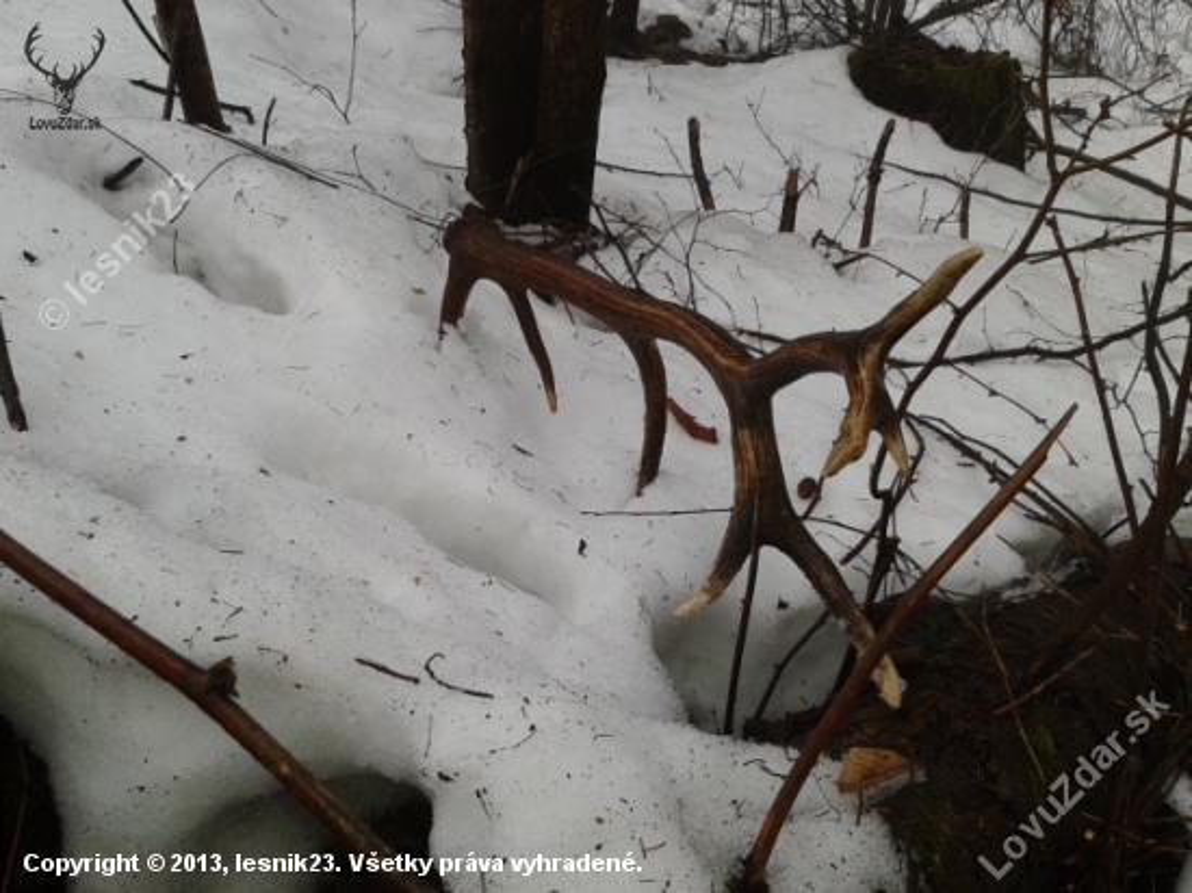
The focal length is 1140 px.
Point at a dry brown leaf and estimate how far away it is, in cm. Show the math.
Position in the image: (870, 768)
Endpoints: (837, 779), (907, 759)
Apparent span = √((907 - 837)² + (779 - 759)²) = 73 px
Physical span ≈ 8.0 cm
Distance = focal length · physical span / apparent span = 1140 · 8.0 / 73 = 124.9 cm
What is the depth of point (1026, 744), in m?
1.314
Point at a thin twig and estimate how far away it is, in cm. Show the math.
Position in the image: (1097, 380)
Endpoints: (1054, 217), (1136, 532)
Apparent span = √((1136 - 1054)² + (532 - 217)²) = 325 px
Physical span ≈ 36.6 cm
Distance = focal length · physical span / apparent span = 1140 · 36.6 / 325 = 128.4 cm
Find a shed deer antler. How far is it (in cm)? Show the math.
Position in the image: (731, 382)
Endpoints: (449, 226), (900, 681)
Apparent span = √((900 - 449)² + (681 - 226)²) = 641 px
Physical span ≈ 79.3 cm
Distance = focal length · physical span / apparent span = 1140 · 79.3 / 641 = 141.0 cm
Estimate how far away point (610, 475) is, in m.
1.760
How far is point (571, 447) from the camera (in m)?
1.804
